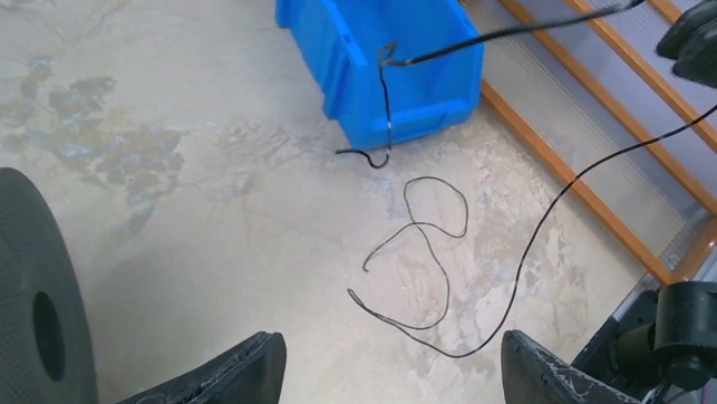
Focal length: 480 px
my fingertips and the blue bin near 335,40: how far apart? Distance is 38.7 cm.
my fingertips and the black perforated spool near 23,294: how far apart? Distance is 22.4 cm.
